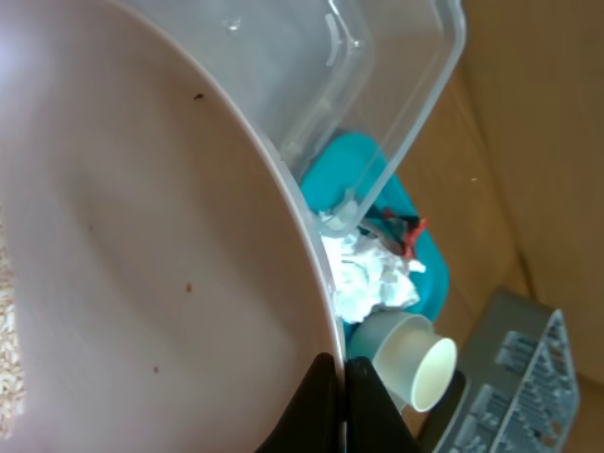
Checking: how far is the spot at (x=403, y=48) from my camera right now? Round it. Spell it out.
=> Thirty-one centimetres.
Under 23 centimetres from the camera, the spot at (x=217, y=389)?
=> Yes.
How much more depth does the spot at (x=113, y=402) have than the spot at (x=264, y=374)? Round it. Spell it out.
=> Two centimetres.
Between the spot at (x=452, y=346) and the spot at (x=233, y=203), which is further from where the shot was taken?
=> The spot at (x=452, y=346).
